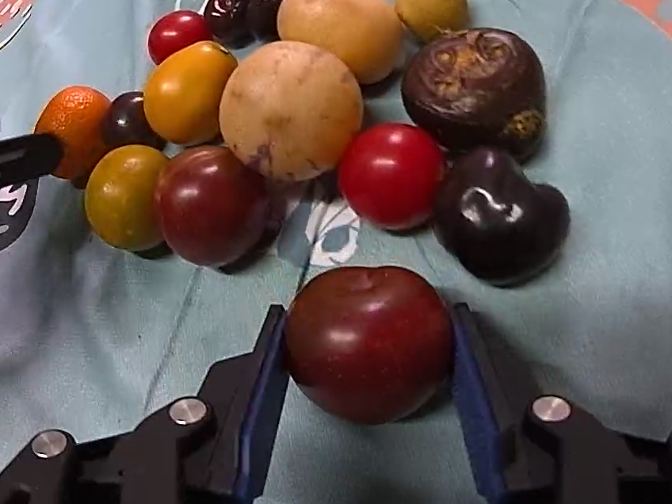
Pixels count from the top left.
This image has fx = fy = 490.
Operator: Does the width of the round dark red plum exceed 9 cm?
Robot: no
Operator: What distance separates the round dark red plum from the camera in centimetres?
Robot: Depth: 10 cm.
